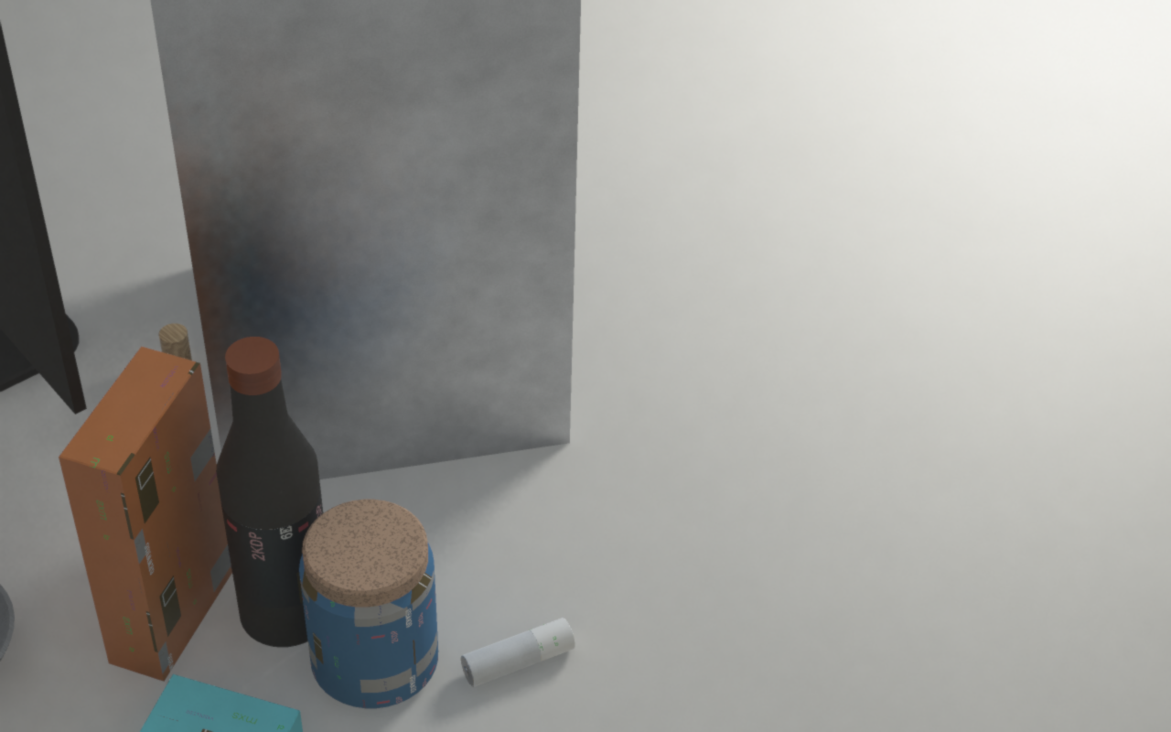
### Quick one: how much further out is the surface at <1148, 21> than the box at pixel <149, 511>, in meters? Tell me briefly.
0.61 m behind.

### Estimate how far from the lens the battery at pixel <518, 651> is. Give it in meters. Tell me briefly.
I'd say 1.24 m.

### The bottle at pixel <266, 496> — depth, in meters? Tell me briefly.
I'd say 1.16 m.

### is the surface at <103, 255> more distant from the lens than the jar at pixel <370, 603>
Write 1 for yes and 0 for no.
1

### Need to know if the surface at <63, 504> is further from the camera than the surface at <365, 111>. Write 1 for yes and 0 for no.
1

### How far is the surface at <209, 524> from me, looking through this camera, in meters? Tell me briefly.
I'd say 1.25 m.

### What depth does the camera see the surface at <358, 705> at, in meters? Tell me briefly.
It's roughly 1.22 m from the lens.

